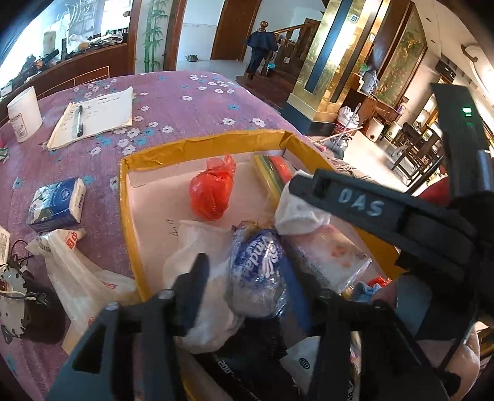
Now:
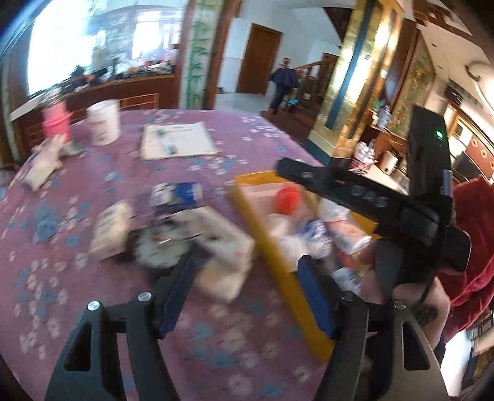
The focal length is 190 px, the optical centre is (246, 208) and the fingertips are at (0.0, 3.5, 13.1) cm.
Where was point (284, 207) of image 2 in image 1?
[198, 209]
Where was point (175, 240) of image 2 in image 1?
[15, 298]
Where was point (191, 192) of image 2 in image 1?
[69, 196]
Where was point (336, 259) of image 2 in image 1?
[302, 316]
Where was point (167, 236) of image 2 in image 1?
[11, 289]
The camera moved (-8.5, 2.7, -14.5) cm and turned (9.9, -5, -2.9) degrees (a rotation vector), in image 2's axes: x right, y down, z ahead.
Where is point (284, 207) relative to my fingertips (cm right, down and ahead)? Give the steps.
Same point in image 1: (198, 209)
Lens distortion: small
Without the rotation = (198, 209) rotated by (-9.9, 5, 2.9) degrees = (214, 240)
Parallax in x = 214 - 284 = -70 px
Pixels from centre = 214 - 246 = -32 px
Depth = (focal length * move right - pixels from centre * move ahead) / parallax = (190 * (-8.5) - (-32) * (-14.5)) / (-70) = (-1615 - 464) / (-70) = -2079 / (-70) = 29.7 cm
Right of the camera ≈ 6.1 cm
Down from the camera ≈ -0.1 cm
Offset = (right, down, depth) - fingertips = (6.1, -0.1, 29.7) - (0.0, 3.5, 13.1) = (6.1, -3.6, 16.6) cm
Would the fingertips close on that exact spot? no
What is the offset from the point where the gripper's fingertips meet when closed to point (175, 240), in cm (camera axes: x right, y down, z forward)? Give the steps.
Same point in image 1: (15, 298)
Lens distortion: too large to triangulate
Depth by eye ≈ 18.9 cm
Right of the camera ≈ -7.5 cm
Down from the camera ≈ 3.4 cm
Offset = (right, down, depth) - fingertips = (-7.5, 3.4, 18.9) - (0.0, 3.5, 13.1) = (-7.5, -0.1, 5.8) cm
Would the fingertips close on that exact spot? no
